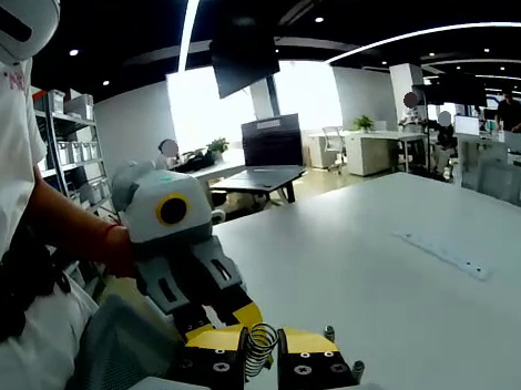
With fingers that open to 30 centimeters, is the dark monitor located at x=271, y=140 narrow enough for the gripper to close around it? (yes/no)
yes
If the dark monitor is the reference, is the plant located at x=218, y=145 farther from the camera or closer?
farther
